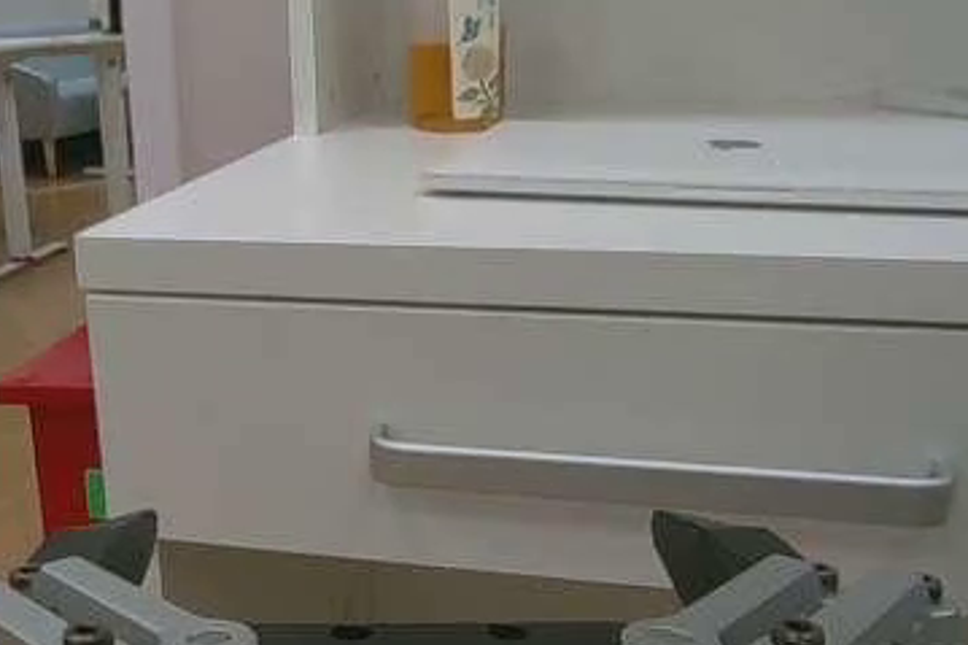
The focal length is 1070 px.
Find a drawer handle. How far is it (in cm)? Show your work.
Position in the image: (405, 462)
Opposite edges: (369, 459), (951, 496)
Apparent size = √((951 - 369)² + (496 - 459)²) = 583 px
Real size ≈ 20.4 cm
Depth = focal length × real size / apparent size = 1070 × 20.4 / 583 = 37.4 cm
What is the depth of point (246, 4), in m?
0.947
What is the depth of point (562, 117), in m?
0.778
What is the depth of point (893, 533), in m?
0.390
